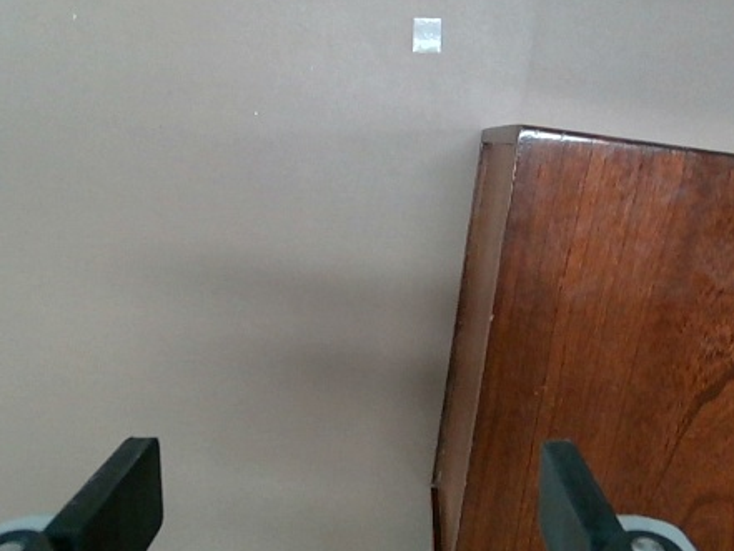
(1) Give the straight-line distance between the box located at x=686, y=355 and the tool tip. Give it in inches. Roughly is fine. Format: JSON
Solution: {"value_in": 11}
